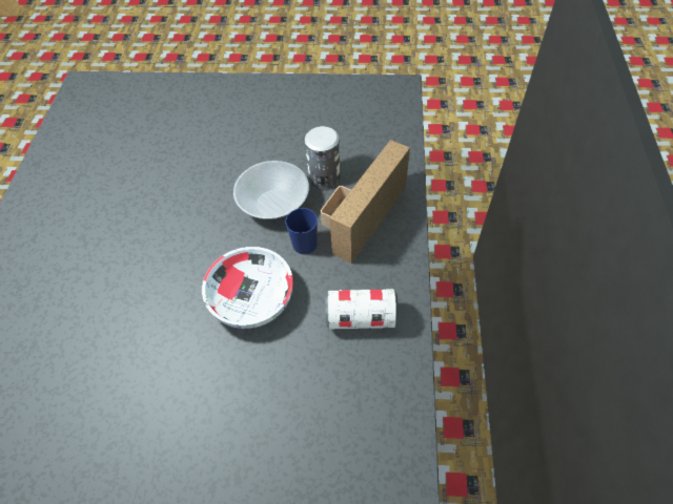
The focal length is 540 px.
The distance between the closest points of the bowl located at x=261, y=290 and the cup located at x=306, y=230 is 4.4 centimeters.
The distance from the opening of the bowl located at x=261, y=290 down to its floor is 4.7 centimeters.
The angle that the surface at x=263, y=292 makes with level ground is 0°.
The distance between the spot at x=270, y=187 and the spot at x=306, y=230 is 14.3 centimeters.
